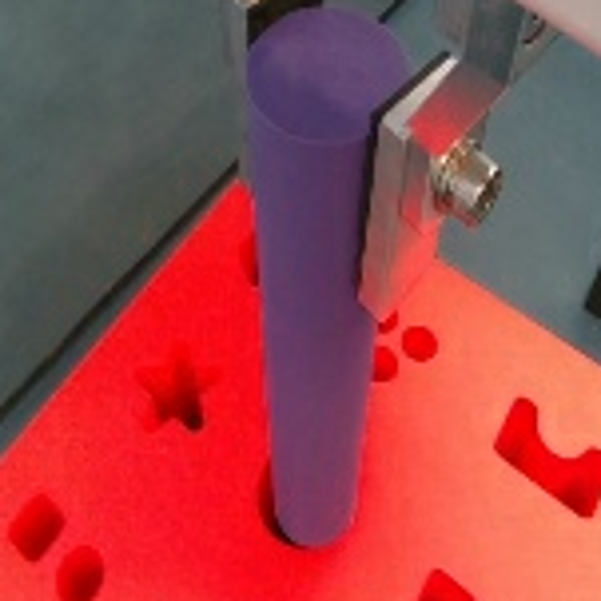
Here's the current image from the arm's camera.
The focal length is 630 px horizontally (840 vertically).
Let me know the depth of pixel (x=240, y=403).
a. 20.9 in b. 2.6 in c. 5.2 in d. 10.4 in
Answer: d. 10.4 in
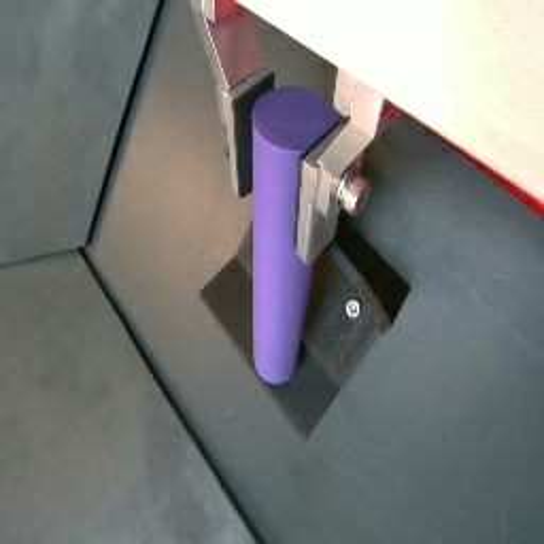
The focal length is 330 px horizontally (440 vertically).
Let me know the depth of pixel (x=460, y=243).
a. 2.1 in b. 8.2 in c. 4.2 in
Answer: b. 8.2 in
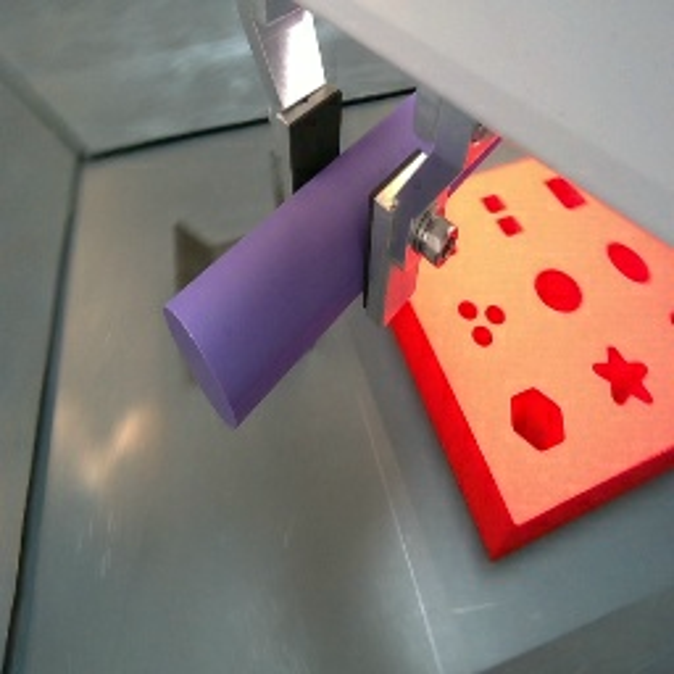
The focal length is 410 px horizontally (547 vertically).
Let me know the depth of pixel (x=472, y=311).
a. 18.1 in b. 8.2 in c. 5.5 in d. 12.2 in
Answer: d. 12.2 in
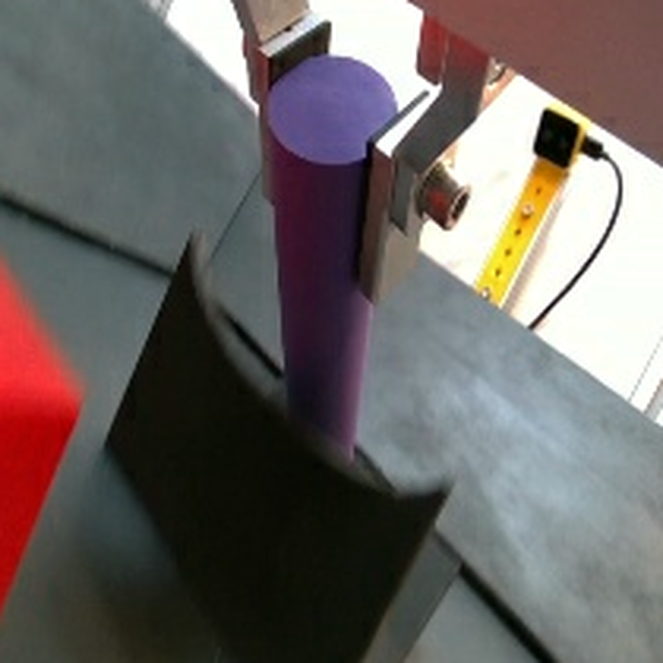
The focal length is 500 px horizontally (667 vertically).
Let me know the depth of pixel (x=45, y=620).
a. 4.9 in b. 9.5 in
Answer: a. 4.9 in
